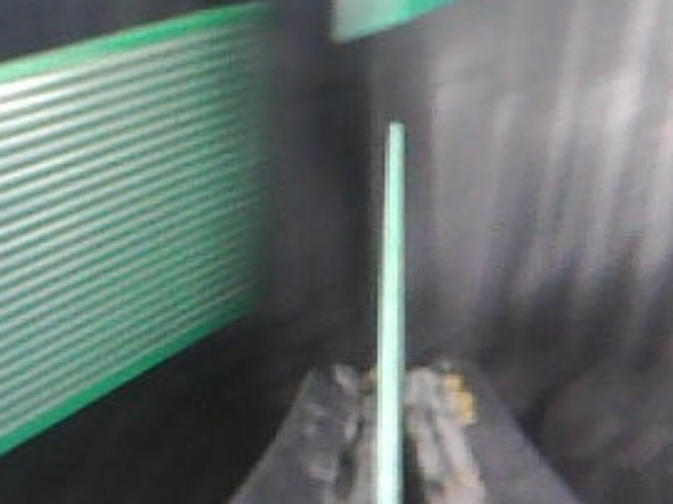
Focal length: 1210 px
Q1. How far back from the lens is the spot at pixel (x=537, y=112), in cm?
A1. 21 centimetres

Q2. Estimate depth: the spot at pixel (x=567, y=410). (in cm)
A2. 24 centimetres

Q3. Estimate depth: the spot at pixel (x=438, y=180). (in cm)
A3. 22 centimetres

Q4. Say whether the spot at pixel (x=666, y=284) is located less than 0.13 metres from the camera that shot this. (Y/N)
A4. N

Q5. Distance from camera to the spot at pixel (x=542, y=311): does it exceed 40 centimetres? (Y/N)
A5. N

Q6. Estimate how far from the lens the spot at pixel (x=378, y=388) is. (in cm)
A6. 12 centimetres

